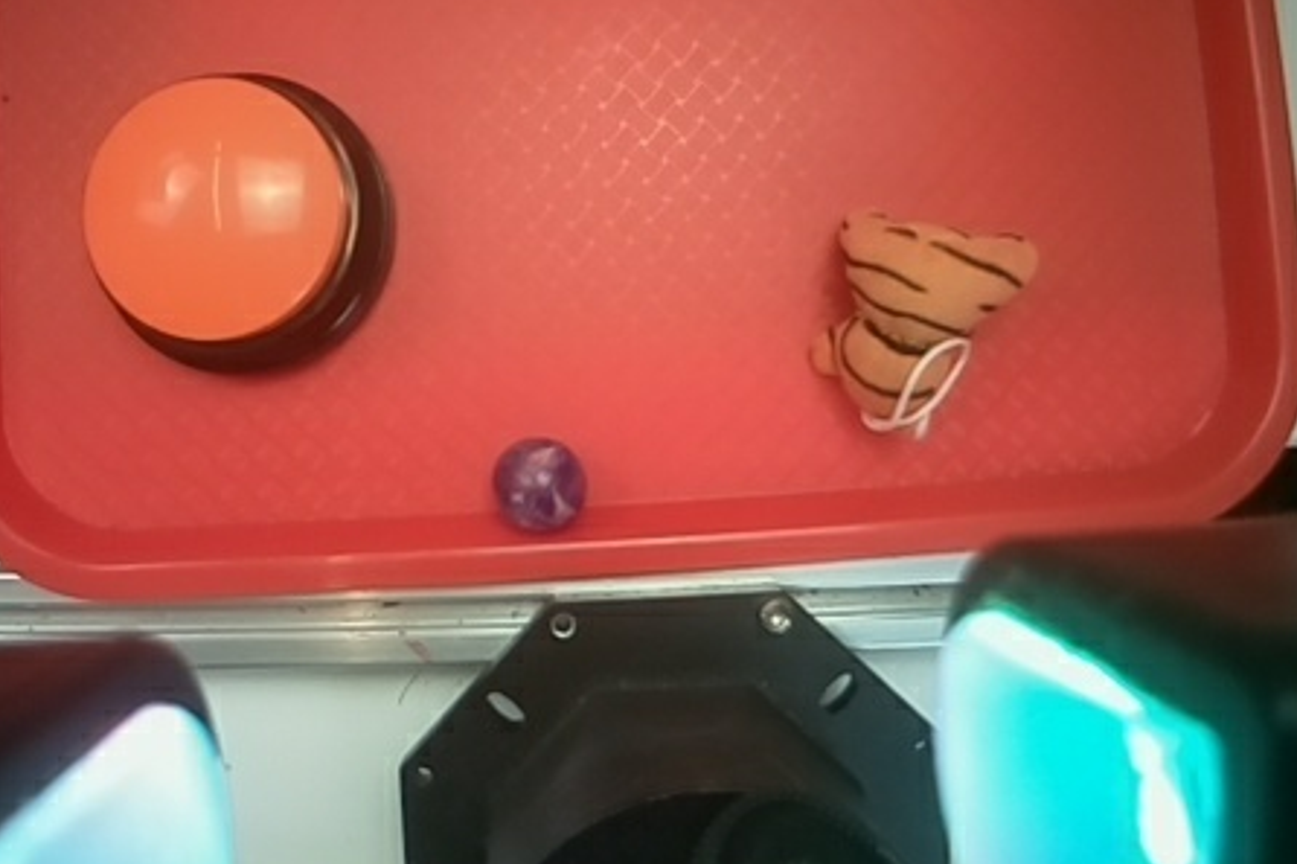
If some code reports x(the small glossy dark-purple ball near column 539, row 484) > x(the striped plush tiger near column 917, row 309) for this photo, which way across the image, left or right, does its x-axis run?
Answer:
Left.
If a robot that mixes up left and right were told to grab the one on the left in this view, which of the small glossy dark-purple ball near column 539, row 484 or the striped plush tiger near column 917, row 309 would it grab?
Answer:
The striped plush tiger.
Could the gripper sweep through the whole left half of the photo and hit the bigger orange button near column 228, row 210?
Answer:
Yes.
